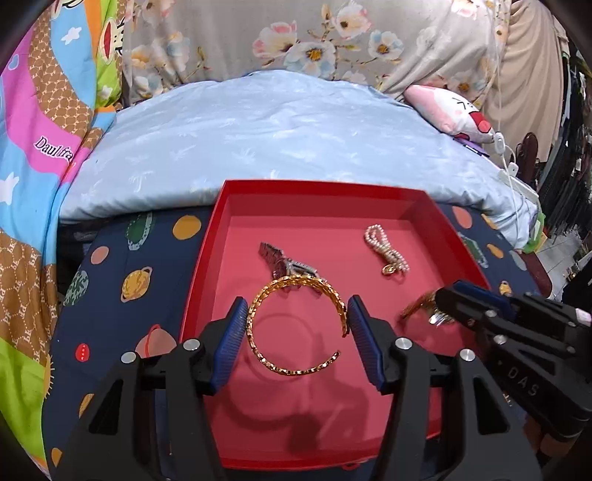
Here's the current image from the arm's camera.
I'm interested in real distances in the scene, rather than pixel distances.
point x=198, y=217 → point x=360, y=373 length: 0.232 m
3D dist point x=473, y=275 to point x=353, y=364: 0.140 m
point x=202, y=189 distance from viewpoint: 0.240 m
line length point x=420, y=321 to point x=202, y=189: 0.265 m
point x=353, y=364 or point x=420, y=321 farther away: Point x=420, y=321
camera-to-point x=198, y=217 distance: 0.251 m
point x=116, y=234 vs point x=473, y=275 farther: Point x=116, y=234
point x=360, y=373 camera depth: 0.146 m
